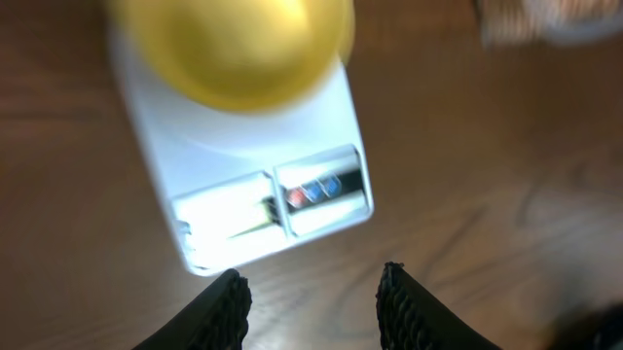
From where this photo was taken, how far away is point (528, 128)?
~33.4 centimeters.
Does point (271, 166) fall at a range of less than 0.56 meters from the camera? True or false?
True.
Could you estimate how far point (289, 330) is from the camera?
~26.4 centimeters.
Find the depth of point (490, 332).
~33.3 centimeters.
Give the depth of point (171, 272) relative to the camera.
~23.3 centimeters.
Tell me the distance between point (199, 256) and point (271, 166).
~8.1 centimeters.
